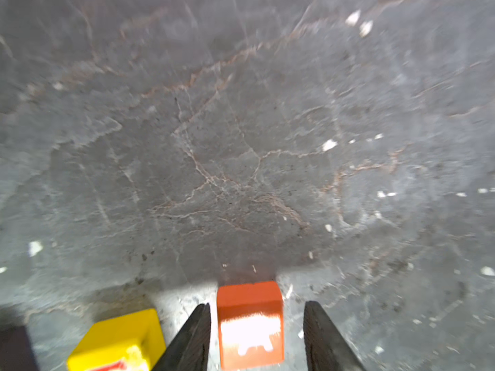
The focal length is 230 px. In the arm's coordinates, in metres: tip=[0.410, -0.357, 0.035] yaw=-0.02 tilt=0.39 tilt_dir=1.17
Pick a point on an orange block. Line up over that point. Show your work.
Orange block: pixel (250, 323)
Where the gripper would land: (256, 312)
Gap right in the image ~ -0.003 m
Gap up in the image ~ -0.005 m
Image right, in the arm's axes = (cos(yaw), sin(yaw)) = (cos(-0.02), sin(-0.02)) = (1.000, -0.020)
Image up, in the arm's axes = (-sin(yaw), cos(yaw)) = (0.020, 1.000)
Move = gap right * image right + gap up * image up = -0.003 * (1.000, -0.020) + (-0.005) * (0.020, 1.000) = (-0.003, -0.005) m
Target = tip + move = (0.410, -0.357) + (-0.003, -0.005) = (0.407, -0.362) m
Distance to move = sqrt((-0.003)**2 + (-0.005)**2) = 0.006 m
Already lined up (within 0.02 m)? 0.006 < 0.02, so yes
